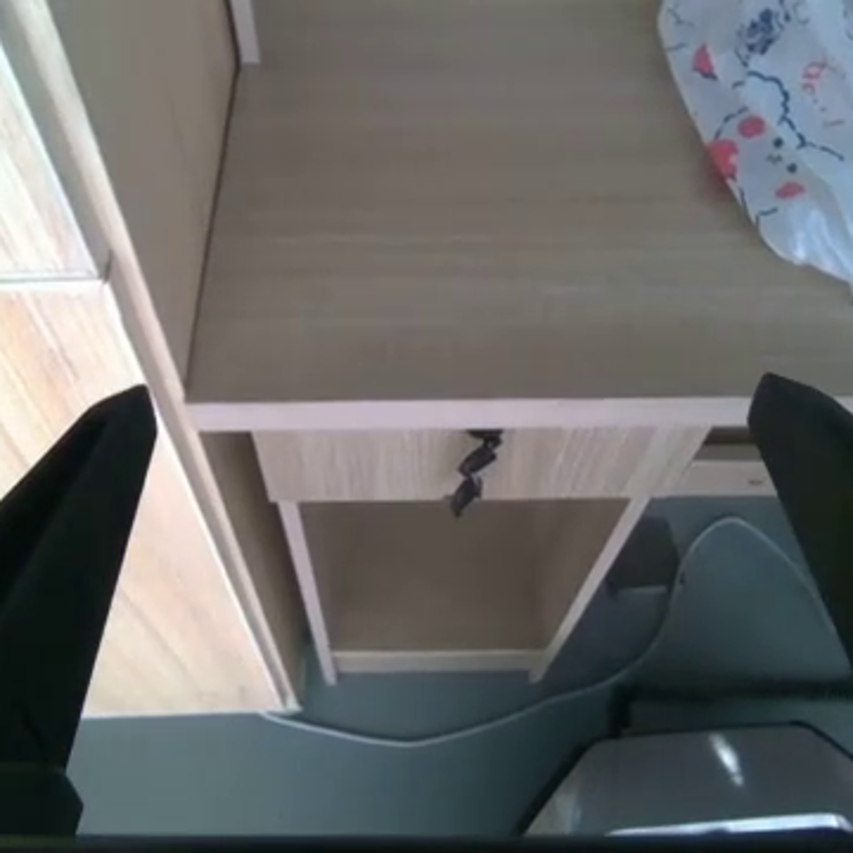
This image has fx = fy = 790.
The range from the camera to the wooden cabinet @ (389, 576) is 102.8 centimeters.
